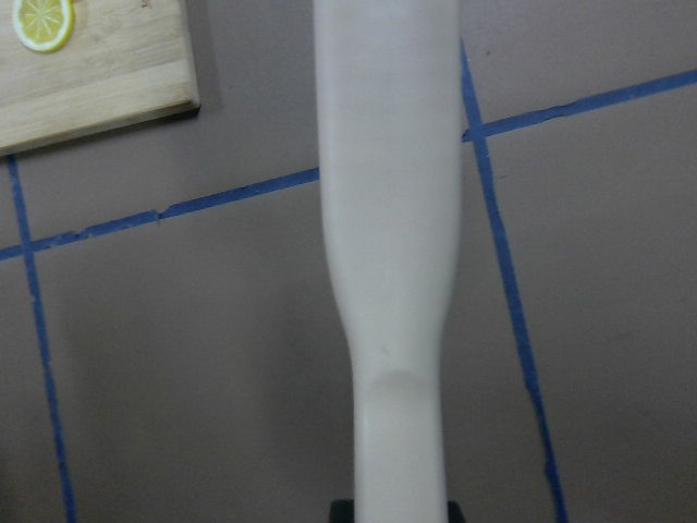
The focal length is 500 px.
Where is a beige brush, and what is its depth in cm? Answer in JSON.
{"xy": [388, 250], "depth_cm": 13.0}
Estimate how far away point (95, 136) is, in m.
0.437
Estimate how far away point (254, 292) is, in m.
0.413
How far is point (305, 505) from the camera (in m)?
0.403
